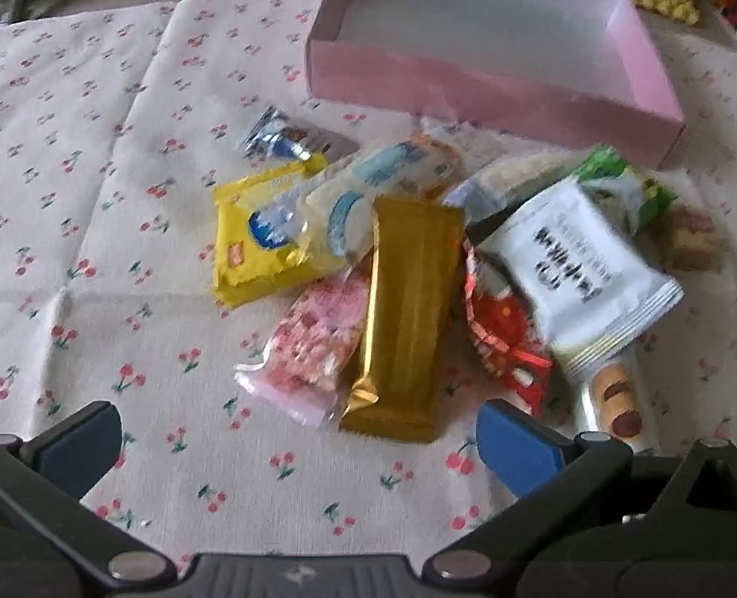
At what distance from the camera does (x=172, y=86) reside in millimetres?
302

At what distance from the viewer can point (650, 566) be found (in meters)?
0.06

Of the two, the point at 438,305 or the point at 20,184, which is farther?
the point at 20,184

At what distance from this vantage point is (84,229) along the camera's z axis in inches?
9.66

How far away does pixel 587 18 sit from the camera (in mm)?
372

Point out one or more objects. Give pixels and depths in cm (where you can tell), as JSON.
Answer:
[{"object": "gold bar wrapper", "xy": [403, 322], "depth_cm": 20.0}, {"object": "clear blue-and-white packet", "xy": [363, 197]}, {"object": "red packet", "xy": [507, 337], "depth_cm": 20.3}, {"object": "yellow packet", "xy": [252, 249], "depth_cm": 21.7}, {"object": "pink packet", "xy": [315, 348], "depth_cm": 20.0}]

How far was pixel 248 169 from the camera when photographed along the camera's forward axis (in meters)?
0.27

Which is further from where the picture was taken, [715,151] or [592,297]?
[715,151]

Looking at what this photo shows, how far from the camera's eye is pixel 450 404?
0.697ft

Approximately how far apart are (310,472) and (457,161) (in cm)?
16.0

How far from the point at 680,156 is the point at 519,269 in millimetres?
187

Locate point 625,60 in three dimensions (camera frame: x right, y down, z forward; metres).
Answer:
(0.194, -0.170, 0.345)

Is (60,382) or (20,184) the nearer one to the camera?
(60,382)

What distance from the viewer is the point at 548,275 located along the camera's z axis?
0.678 ft

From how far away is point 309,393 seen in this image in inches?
7.98

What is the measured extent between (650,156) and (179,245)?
0.27m

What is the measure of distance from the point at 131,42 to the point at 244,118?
0.13 meters

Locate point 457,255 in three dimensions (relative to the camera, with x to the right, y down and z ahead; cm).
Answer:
(3.4, -1.6, 20.6)
